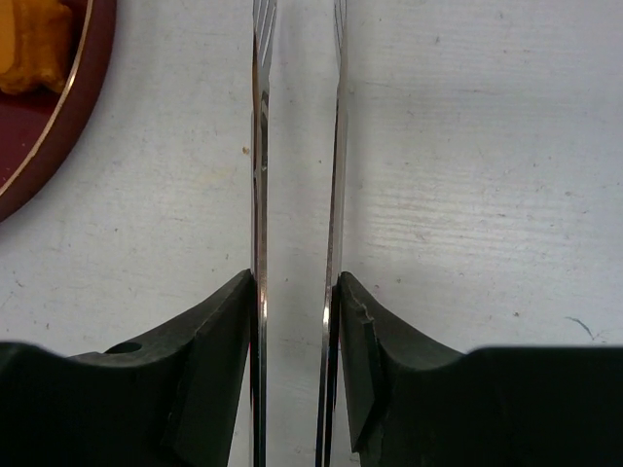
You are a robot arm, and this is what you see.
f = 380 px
In 3D, how far are the fingertips from the dark red plate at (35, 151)?
Answer:
The straight-line distance between the gripper tips and the dark red plate is 15.9 cm.
